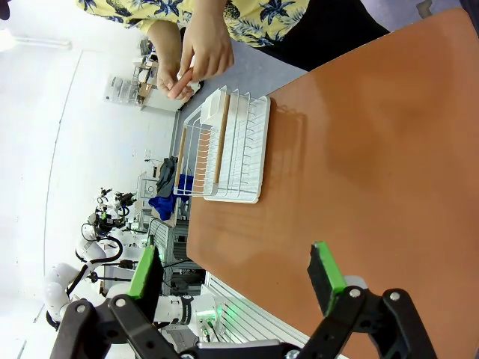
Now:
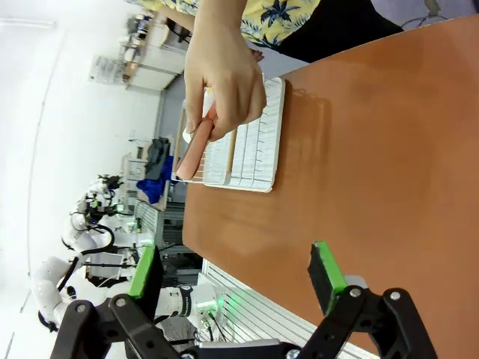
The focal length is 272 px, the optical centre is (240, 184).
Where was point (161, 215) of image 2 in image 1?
[171, 231]
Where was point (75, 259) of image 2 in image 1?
[85, 267]
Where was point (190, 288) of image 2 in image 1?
[191, 297]
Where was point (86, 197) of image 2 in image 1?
[96, 209]
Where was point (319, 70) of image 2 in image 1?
[299, 87]
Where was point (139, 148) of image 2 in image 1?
[154, 168]
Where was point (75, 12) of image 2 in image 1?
[89, 33]
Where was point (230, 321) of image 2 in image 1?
[228, 330]
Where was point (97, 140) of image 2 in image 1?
[113, 159]
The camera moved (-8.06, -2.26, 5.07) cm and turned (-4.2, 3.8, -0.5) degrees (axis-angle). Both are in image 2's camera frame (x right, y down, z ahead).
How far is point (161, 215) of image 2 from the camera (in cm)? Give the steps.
Match in image 1: (171, 231)
Lens distortion: small
With the camera's turn undone = (171, 231) rotated by (4.2, -3.8, 0.5) degrees = (152, 211)
Parallax in x = 152 - 161 = -9 px, too small to triangulate
Depth ≈ 202.4 cm
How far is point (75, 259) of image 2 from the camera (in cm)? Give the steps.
Match in image 1: (85, 267)
Lens distortion: too large to triangulate
Depth ≈ 98.3 cm
